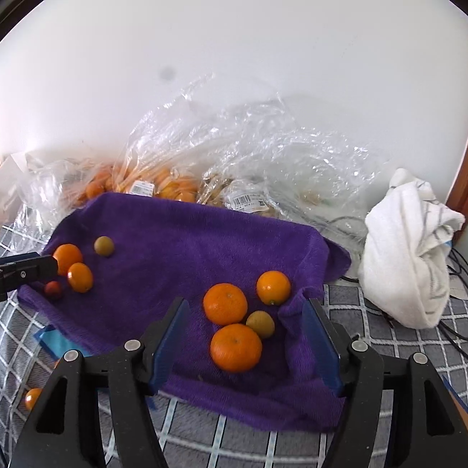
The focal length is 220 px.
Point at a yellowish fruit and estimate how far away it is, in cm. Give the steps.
Pixel: (260, 320)
Edges: (251, 313), (273, 334)
Size in pixels = sqrt((273 - 251)**2 + (334 - 313)**2) = 30 px
Actual size ~ 2.7 cm
Distance from the camera = focal length * actual size / size in pixels = 220 * 2.7 / 30 = 19.8 cm
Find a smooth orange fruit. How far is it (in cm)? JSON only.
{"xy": [234, 346], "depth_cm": 15.7}
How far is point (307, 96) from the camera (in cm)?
29.3
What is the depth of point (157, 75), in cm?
28.6
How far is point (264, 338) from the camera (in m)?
0.18
